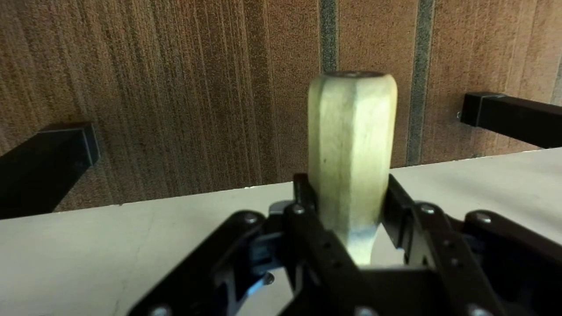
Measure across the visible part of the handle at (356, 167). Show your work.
True span ≈ 3.5 cm
Edge pixels: (308, 163), (389, 170)
Span in pixels = √((389 − 308)² + (170 − 163)²) = 81 px
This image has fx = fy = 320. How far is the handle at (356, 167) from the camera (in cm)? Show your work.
Depth = focal length × true span / span in pixels = 320 × 3.5 / 81 = 13.8 cm
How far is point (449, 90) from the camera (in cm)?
111.3
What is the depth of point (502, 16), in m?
1.061
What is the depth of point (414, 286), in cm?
9.1
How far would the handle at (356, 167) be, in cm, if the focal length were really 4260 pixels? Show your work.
Depth = focal length × true span / span in pixels = 4260 × 3.5 / 81 = 184.1 cm
